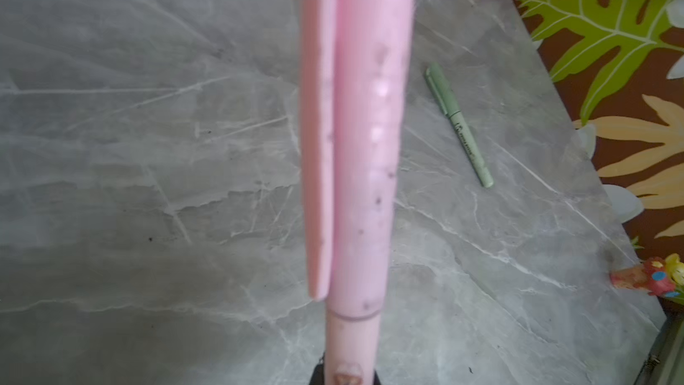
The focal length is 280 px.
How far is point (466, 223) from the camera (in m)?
0.28
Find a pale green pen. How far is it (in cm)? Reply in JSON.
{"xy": [434, 74], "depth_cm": 30.3}
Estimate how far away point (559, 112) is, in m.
0.43
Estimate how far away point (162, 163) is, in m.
0.17
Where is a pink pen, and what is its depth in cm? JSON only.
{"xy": [356, 8], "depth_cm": 3.6}
